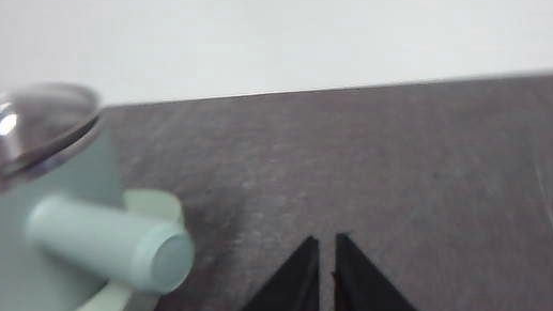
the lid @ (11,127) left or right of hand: left
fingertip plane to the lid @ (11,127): 192 millimetres
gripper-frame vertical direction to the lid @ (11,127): down
